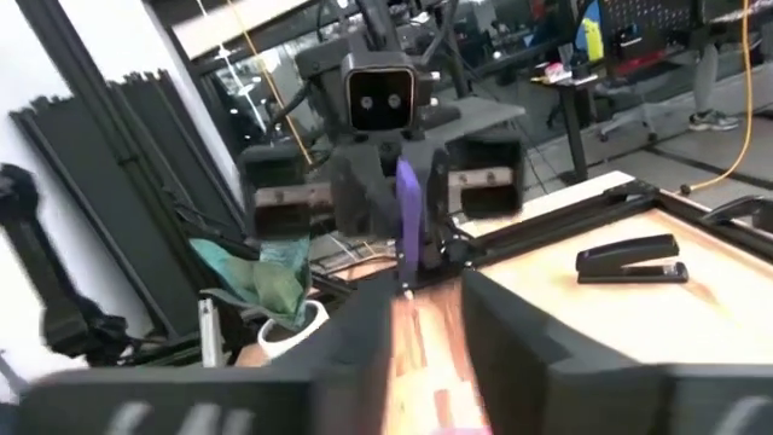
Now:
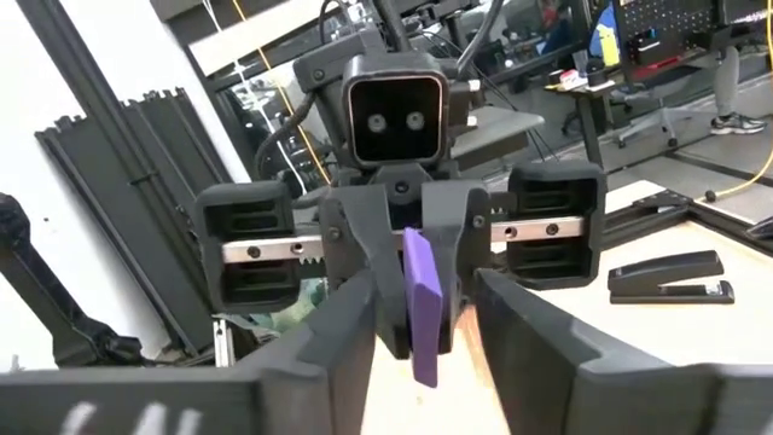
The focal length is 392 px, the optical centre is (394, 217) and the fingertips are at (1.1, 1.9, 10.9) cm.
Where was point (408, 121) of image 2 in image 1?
[389, 101]
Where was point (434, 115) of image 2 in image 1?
[407, 97]
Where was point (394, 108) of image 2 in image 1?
[379, 92]
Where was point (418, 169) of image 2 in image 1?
[398, 135]
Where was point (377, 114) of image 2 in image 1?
[367, 96]
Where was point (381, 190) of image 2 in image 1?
[373, 149]
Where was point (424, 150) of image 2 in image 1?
[401, 122]
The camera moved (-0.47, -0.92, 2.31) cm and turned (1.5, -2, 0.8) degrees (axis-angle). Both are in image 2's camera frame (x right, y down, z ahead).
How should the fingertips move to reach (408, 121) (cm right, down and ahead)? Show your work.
In image 1: (389, 101)
Lens distortion: small
With the camera's turn undone = (389, 101) rotated by (-1.5, 2, -0.8) degrees = (401, 112)
Shift in y = 112 - 121 = -9 px, too small to triangulate
Depth ~ 17.4 cm
Right of the camera = (x - centre x) * depth / focal length = (408 - 394) * 17.4 / 392 = 0.6 cm
Down from the camera = (y - centre y) * depth / focal length = (121 - 217) * 17.4 / 392 = -4.3 cm
From the fingertips = (right, down, depth) - fingertips = (0.6, -4.3, 17.4) - (1.1, 1.9, 10.9) = (-0.5, -6.2, 6.5) cm
Between the fingers? no
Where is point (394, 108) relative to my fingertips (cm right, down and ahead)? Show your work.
In image 1: (379, 92)
Lens distortion: small
With the camera's turn undone = (379, 92) rotated by (-1.5, 2, -0.8) degrees = (391, 103)
Shift in y = 103 - 108 = -5 px, too small to triangulate
Depth ~ 17.1 cm
Right of the camera = (x - centre x) * depth / focal length = (394 - 394) * 17.1 / 392 = 0.0 cm
Down from the camera = (y - centre y) * depth / focal length = (108 - 217) * 17.1 / 392 = -4.8 cm
From the fingertips = (right, down, depth) - fingertips = (0.0, -4.8, 17.1) - (1.1, 1.9, 10.9) = (-1.1, -6.7, 6.2) cm
Between the fingers? no
